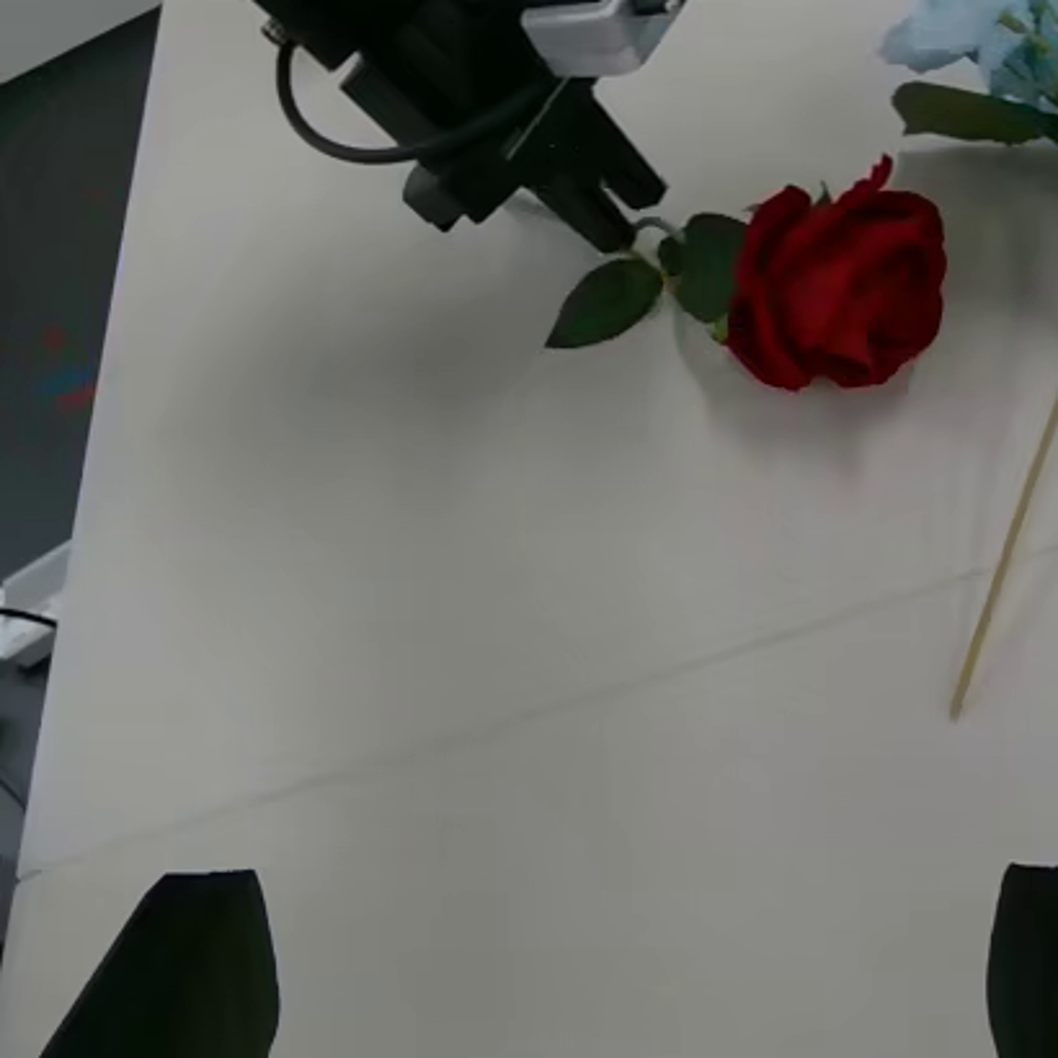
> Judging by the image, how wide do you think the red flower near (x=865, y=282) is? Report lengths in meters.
Probably around 0.077 meters.
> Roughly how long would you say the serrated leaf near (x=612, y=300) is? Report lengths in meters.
It measures roughly 0.058 meters.
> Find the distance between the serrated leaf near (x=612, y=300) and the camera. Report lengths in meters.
About 0.452 meters.
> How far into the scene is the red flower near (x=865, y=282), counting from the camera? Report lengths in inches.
13.7 inches, roughly.
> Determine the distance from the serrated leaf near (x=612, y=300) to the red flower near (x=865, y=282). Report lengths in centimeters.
approx 13.5 centimeters
